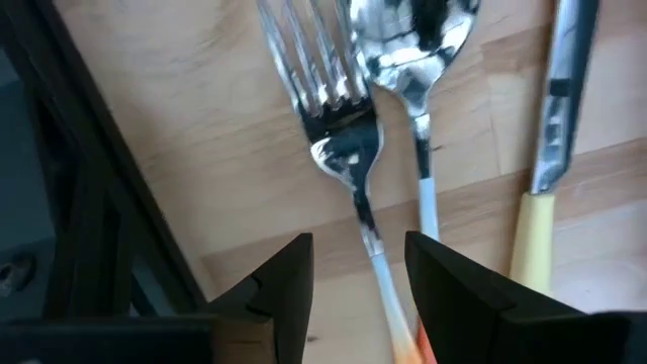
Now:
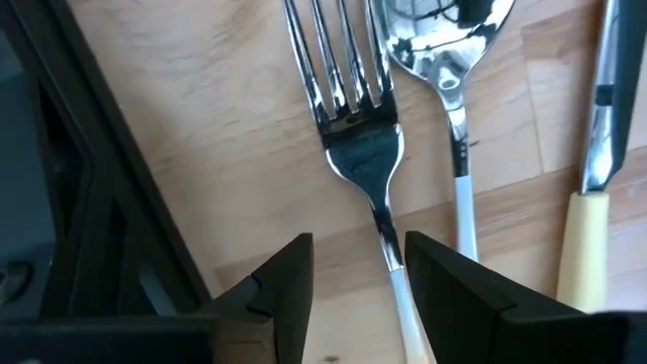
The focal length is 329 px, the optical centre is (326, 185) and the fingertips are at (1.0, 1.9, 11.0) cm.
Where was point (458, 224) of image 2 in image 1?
[422, 221]
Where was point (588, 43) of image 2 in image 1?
[540, 61]
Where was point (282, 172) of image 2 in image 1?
[266, 169]
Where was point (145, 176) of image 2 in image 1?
[134, 174]
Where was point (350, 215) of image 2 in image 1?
[332, 208]
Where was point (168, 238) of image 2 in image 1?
[159, 230]
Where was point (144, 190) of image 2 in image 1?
[134, 187]
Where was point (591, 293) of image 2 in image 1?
[537, 283]
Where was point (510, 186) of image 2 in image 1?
[469, 186]
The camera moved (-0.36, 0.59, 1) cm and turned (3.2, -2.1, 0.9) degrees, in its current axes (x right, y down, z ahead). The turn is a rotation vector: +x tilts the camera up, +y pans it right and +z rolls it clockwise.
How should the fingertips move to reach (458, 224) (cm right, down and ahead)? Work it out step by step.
In image 1: (422, 221)
Lens distortion: small
Corrected for the turn = (422, 221) rotated by (-3.2, 2.1, -0.9) degrees = (437, 239)
Disparity in x = 437 - 458 = -21 px
Pixels from centre = 437 - 326 = 111 px
Depth = (focal length · move right - pixels from centre · move ahead) / disparity = (329 · (-0.36) - 111 · 1) / (-21) = (-118.44 - 111) / (-21) = -229.44 / (-21) = 10.9 cm
Right of the camera = (x - centre x) · depth / focal length = (458 - 326) · 10.9 / 329 = 4.4 cm
Down from the camera = (y - centre y) · depth / focal length = (224 - 185) · 10.9 / 329 = 1.3 cm
From the fingertips = (right, down, depth) - fingertips = (4.4, 1.3, 10.9) - (1.0, 1.9, 11.0) = (3.4, -0.6, -0.1) cm
Would the fingertips close on that exact spot? maybe
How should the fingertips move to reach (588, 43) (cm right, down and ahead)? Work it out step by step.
In image 1: (540, 61)
Lens distortion: small
Corrected for the turn = (540, 61) rotated by (-3.2, 2.1, -0.9) degrees = (551, 75)
Disparity in x = 551 - 588 = -37 px
Pixels from centre = 551 - 326 = 225 px
Depth = (focal length · move right - pixels from centre · move ahead) / disparity = (329 · (-0.36) - 225 · 1) / (-37) = (-118.44 - 225) / (-37) = -343.44 / (-37) = 9.3 cm
Right of the camera ≈ 7.5 cm
Down from the camera ≈ -4.1 cm
From the fingertips = (right, down, depth) - fingertips = (7.5, -4.1, 9.3) - (1.0, 1.9, 11.0) = (6.5, -6.0, -1.7) cm
Would the fingertips close on that exact spot? no
